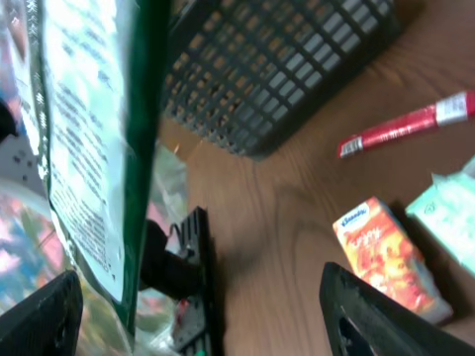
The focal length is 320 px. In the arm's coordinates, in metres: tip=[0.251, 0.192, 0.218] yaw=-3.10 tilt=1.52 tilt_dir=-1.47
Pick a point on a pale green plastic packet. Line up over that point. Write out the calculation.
Pale green plastic packet: pixel (464, 208)
Spot straight below the gripper: (193, 294)
Offset right in the image ≈ 0.084 m
Offset up in the image ≈ 0.142 m
Image right, in the arm's axes = (cos(yaw), sin(yaw)) = (cos(-3.10), sin(-3.10)) = (-0.999, -0.042)
Image up, in the arm's axes = (-sin(yaw), cos(yaw)) = (0.042, -0.999)
Move = offset right × image right + offset up × image up = 0.084 × (-0.999, -0.042) + 0.142 × (0.042, -0.999) = (-0.078, -0.145) m
Target = tip + move = (0.251, 0.192) + (-0.078, -0.145) = (0.173, 0.047) m
Distance to move = √((-0.078)² + (-0.145)²) = 0.165 m
Lined up before moving (within 0.02 m)? 0.165 ≥ 0.02, so no
